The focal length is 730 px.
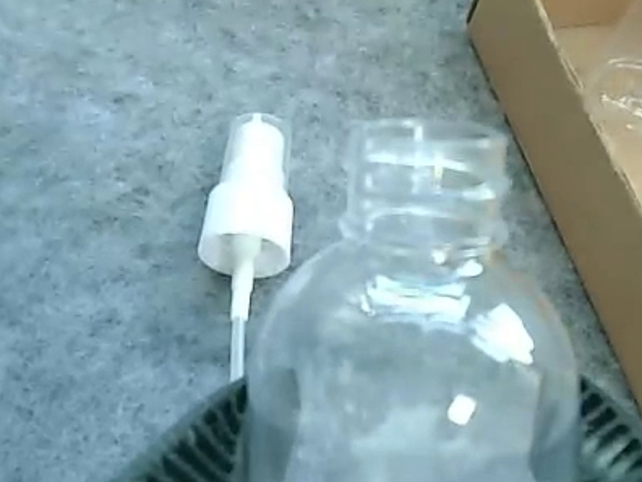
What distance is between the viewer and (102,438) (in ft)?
0.55

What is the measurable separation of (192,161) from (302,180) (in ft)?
0.10

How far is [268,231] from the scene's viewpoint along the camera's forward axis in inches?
6.96

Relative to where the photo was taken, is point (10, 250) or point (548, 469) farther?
point (10, 250)

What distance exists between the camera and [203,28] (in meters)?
0.24

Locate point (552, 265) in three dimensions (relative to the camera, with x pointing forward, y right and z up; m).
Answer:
(0.205, 0.066, -0.007)

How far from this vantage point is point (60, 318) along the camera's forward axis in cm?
18.1

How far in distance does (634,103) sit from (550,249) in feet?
0.23

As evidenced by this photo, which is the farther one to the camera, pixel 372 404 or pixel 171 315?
pixel 171 315

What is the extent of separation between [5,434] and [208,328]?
49 millimetres

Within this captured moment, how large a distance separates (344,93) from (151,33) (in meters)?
0.06

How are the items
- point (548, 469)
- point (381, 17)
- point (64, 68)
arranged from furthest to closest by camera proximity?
point (381, 17), point (64, 68), point (548, 469)

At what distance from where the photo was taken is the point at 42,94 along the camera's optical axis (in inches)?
8.50

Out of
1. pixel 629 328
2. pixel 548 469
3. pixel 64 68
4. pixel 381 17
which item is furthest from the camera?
pixel 381 17

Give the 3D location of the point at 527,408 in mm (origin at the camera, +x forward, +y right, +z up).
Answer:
(109, 31, -25)

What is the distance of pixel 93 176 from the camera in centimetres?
20.4

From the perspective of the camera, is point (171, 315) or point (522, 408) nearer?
point (522, 408)

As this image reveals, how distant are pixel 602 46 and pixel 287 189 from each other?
131 millimetres

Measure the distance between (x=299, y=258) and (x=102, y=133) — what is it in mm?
67

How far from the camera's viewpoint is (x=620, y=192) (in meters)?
0.18

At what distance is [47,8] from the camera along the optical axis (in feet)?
0.77

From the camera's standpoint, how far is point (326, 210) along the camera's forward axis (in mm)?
206

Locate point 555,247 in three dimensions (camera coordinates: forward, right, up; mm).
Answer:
(209, 68, -2)
